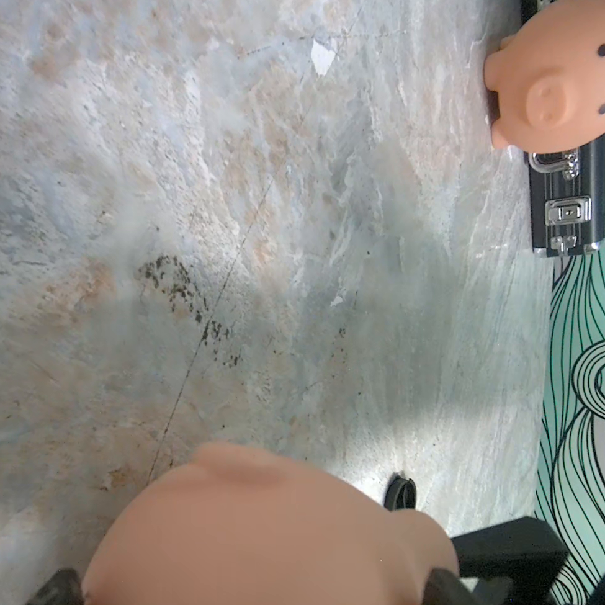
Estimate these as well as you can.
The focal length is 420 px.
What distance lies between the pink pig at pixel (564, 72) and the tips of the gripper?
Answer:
Distance from the claw tips to the pink pig at pixel (564, 72) is estimated at 39.9 centimeters.
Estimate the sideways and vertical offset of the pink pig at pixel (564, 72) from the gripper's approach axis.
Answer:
The sideways and vertical offset from the gripper's axis to the pink pig at pixel (564, 72) is 23.5 centimeters right and 12.0 centimeters up.
